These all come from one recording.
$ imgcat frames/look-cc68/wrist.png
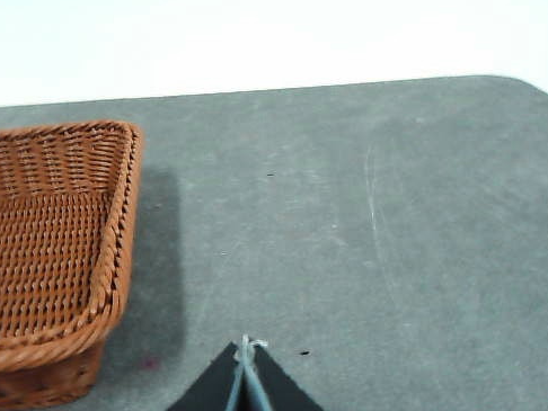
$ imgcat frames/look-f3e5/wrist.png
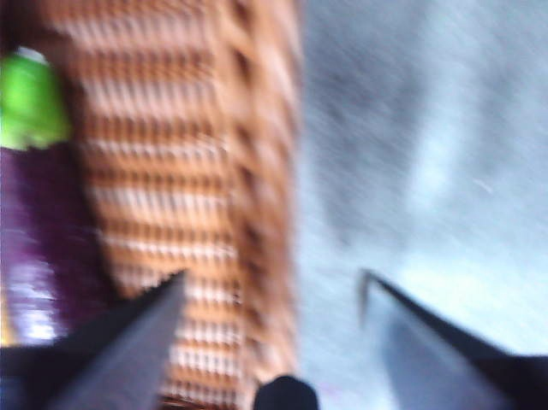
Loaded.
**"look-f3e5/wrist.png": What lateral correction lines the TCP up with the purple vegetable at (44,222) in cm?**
left: 8.4

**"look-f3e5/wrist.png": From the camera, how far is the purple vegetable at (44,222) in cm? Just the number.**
13.8

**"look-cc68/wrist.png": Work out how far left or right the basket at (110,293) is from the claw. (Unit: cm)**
left: 6.6

